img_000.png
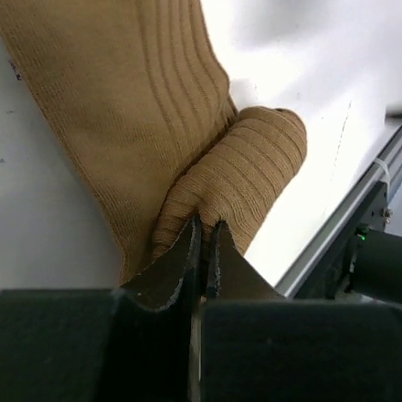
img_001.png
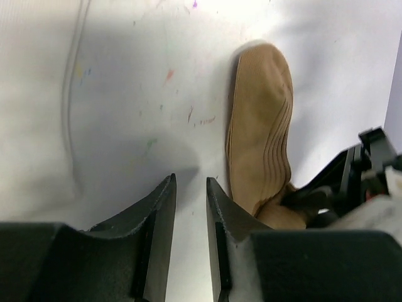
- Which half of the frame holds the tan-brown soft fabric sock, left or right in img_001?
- Right.
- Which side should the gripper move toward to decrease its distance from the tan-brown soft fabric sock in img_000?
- Left.
